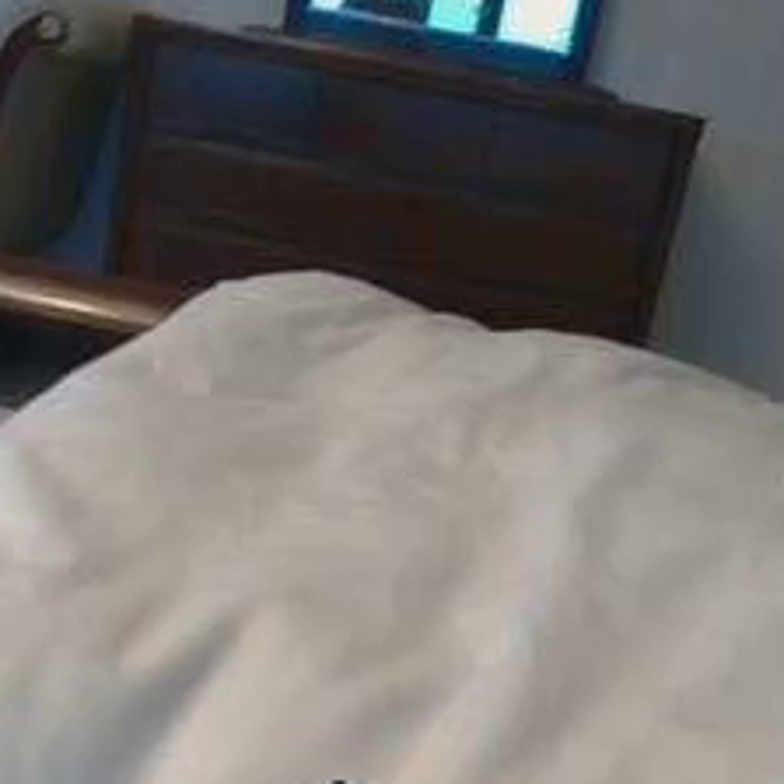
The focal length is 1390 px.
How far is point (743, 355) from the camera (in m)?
3.252
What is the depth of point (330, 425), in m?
0.926
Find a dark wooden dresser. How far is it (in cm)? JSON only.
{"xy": [495, 201], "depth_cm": 276.6}
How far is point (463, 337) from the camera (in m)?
1.226
